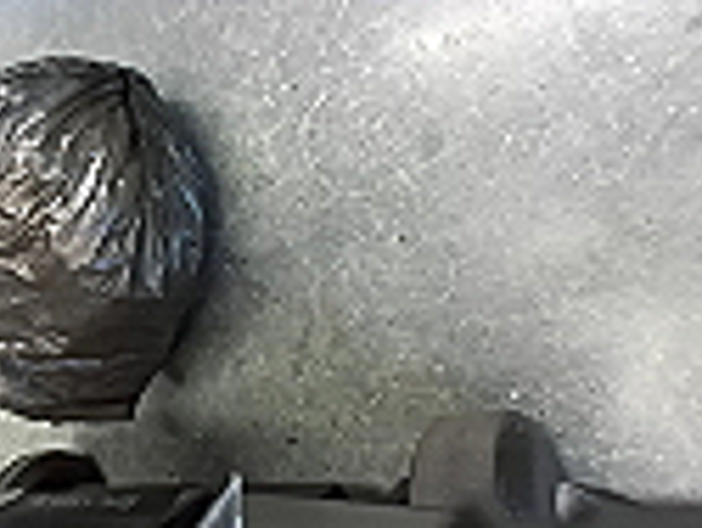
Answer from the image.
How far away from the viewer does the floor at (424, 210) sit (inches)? About 16.0 inches.
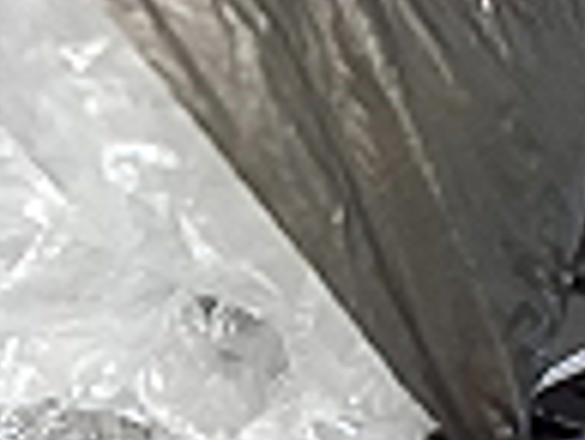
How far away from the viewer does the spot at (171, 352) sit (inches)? About 6.9 inches.
